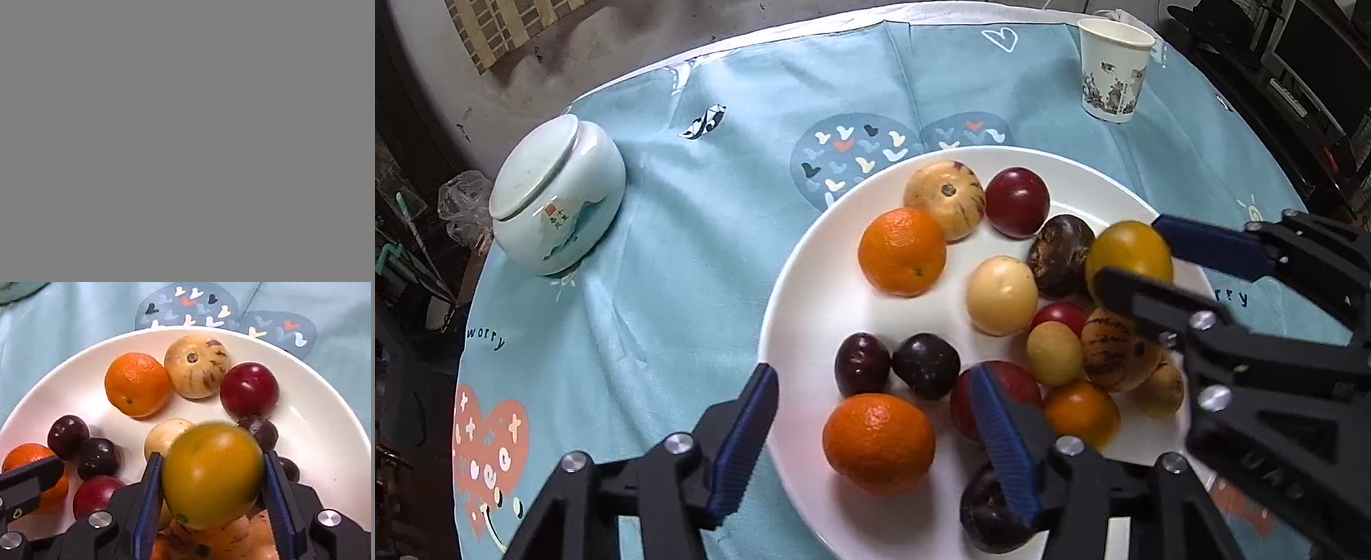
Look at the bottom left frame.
Input: need width of the yellow-green fruit located at x=212, y=472
Output: roughly 3.4 cm
